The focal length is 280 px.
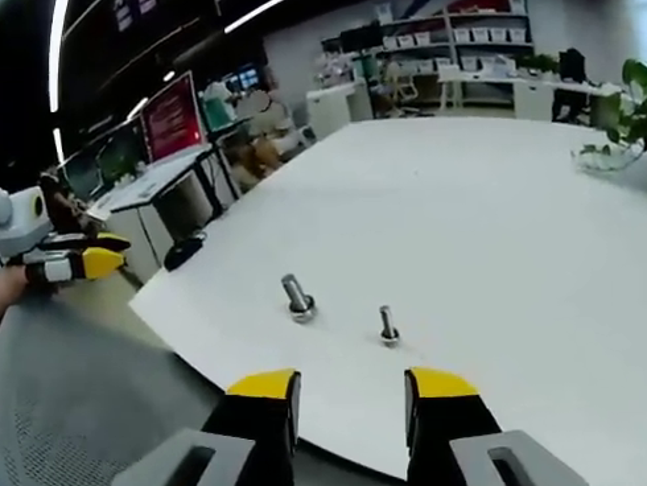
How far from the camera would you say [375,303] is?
352 millimetres

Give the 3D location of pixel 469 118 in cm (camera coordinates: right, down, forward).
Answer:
(58.8, -51.8, 95.1)

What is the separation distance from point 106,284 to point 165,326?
3094 millimetres

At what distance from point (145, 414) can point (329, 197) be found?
572 millimetres

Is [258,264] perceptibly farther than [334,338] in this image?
Yes

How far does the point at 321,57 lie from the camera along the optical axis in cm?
468.1

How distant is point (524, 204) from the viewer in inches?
16.62

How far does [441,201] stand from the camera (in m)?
0.504

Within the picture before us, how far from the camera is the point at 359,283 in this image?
15.41 inches

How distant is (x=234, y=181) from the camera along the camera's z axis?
8.710ft

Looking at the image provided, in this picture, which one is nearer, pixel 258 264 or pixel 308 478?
pixel 308 478

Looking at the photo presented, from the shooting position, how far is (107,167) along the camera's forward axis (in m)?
3.709

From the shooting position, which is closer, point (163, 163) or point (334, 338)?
point (334, 338)

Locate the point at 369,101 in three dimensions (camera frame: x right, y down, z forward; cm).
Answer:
(65.5, -213.1, 377.0)

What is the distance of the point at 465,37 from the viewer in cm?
344.9

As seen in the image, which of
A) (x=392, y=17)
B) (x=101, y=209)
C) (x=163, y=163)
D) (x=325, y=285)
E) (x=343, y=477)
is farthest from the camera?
(x=392, y=17)

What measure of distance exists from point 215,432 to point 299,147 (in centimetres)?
262.6

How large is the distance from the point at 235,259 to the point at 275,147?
2.005 meters

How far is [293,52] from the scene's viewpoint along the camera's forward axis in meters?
4.815

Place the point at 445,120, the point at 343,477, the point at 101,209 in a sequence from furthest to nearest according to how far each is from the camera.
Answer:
the point at 101,209 > the point at 445,120 > the point at 343,477

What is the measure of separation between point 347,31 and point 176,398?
447.1 cm

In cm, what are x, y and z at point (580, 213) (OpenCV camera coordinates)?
(46.9, -5.9, 35.0)

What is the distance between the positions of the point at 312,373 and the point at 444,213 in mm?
354
